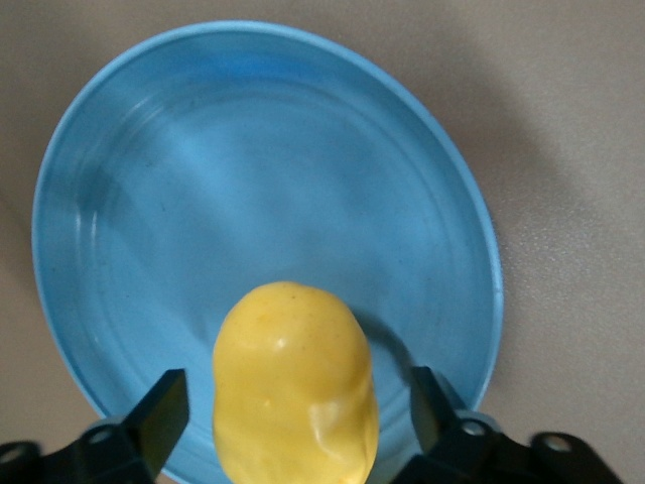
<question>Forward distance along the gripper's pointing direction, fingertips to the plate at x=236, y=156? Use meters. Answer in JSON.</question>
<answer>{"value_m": 0.01}</answer>
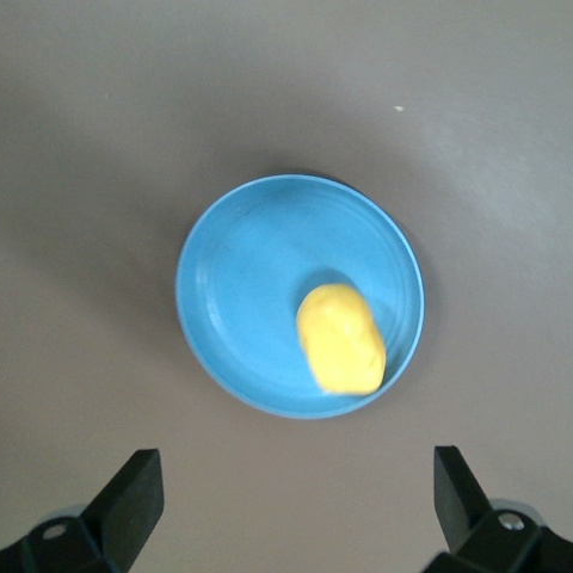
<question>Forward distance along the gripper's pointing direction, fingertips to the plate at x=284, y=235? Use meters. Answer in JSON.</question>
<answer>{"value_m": 0.22}</answer>
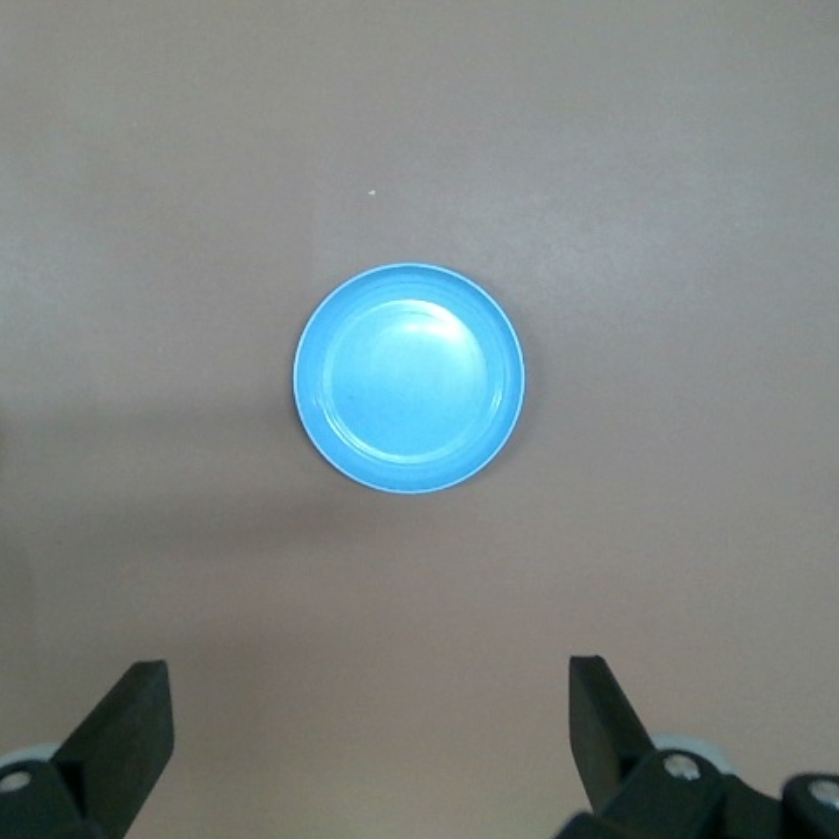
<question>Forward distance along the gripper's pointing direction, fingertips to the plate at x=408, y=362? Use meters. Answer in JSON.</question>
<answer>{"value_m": 0.44}</answer>
